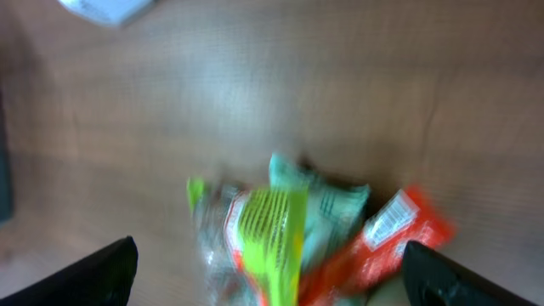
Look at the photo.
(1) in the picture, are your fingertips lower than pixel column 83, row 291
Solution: no
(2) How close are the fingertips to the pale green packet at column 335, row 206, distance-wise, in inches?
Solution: 4in
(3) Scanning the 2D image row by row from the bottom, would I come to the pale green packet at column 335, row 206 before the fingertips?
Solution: no
